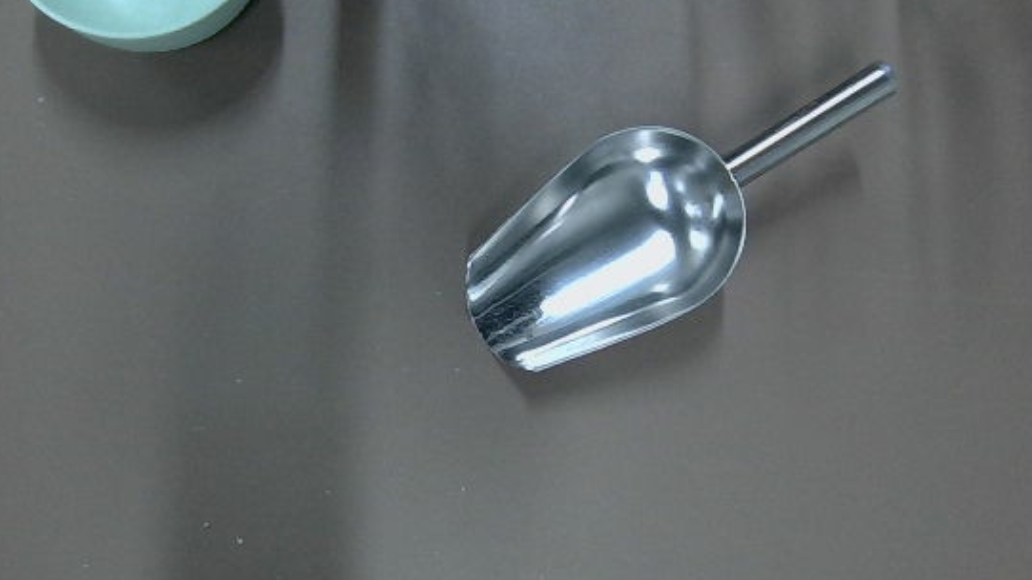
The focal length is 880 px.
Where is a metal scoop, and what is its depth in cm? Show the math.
Location: (632, 235)
Edge pixels: (625, 129), (735, 262)
Span in pixels = sqrt((735 - 625)^2 + (262 - 129)^2) = 173 px
Real span: about 8.7 cm
Distance from the camera = focal length * real span / span in pixels = 880 * 8.7 / 173 = 44.3 cm
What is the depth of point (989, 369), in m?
0.476
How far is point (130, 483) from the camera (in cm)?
45.9
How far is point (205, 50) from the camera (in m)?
0.485
